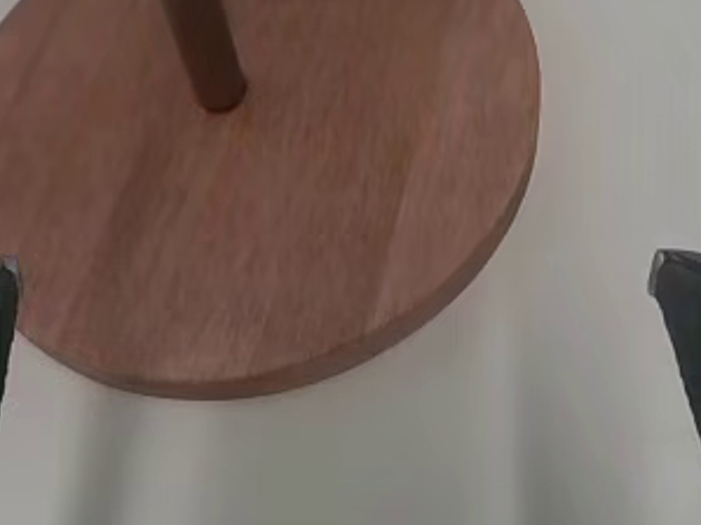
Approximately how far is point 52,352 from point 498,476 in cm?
9.5

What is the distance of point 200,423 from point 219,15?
0.085m

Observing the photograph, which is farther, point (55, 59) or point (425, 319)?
point (55, 59)

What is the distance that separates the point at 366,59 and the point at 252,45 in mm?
30

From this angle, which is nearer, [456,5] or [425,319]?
[425,319]

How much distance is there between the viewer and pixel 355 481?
183 mm

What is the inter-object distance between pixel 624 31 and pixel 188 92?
0.108 metres

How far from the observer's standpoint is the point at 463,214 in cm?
19.7

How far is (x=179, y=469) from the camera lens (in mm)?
189

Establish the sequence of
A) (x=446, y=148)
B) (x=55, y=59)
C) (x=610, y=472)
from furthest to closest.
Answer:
(x=55, y=59) > (x=446, y=148) > (x=610, y=472)

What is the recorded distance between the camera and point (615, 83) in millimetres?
222

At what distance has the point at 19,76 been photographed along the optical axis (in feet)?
0.761

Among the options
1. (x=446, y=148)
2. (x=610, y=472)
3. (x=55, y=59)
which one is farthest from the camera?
(x=55, y=59)

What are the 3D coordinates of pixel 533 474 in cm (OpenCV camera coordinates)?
(3.4, 4.0, 18.0)

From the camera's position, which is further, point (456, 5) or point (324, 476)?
point (456, 5)

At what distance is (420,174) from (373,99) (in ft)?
0.078

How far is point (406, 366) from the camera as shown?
0.194m

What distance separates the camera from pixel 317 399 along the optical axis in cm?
19.3

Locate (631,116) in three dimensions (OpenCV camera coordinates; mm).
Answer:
(64, -34, 217)

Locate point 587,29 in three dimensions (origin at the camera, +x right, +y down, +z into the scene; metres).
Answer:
(0.058, -0.058, 0.232)

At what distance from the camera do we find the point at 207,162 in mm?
211

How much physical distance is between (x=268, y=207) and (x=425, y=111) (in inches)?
1.65

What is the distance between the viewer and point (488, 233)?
0.641ft
